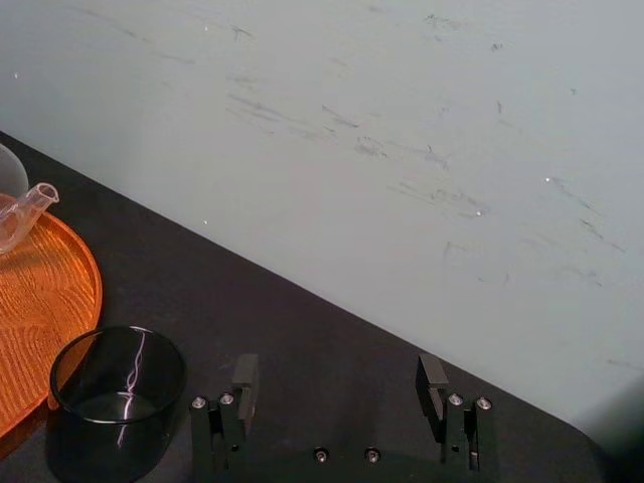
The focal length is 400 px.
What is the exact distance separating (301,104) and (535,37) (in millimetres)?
202

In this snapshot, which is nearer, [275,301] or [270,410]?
[270,410]

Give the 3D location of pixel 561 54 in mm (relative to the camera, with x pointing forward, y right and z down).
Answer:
(302, 183, -149)

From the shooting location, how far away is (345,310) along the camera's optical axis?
17.52 inches

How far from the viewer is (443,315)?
0.42m

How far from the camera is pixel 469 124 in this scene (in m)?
0.34

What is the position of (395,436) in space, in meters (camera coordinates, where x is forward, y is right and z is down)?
(0.316, 0.057, 0.151)

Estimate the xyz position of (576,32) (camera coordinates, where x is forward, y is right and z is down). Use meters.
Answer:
(0.295, 0.189, -0.162)

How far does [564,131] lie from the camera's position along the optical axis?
0.32 meters

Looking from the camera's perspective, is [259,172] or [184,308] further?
[259,172]

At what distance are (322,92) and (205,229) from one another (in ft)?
0.69

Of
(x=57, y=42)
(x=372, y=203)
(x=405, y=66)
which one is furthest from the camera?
(x=57, y=42)

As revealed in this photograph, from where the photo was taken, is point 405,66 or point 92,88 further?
point 92,88

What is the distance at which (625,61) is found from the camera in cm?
29.3

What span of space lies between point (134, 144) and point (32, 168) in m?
0.13

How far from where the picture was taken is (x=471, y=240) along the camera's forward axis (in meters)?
0.38

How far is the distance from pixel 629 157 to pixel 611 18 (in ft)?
0.35

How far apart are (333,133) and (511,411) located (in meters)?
0.33

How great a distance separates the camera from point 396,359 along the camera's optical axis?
1.315ft

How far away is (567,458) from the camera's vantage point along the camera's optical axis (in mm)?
373

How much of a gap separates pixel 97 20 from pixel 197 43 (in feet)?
0.40

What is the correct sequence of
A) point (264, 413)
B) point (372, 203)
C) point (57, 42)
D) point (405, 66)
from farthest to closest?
point (57, 42), point (372, 203), point (405, 66), point (264, 413)

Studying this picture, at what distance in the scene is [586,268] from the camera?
0.36m
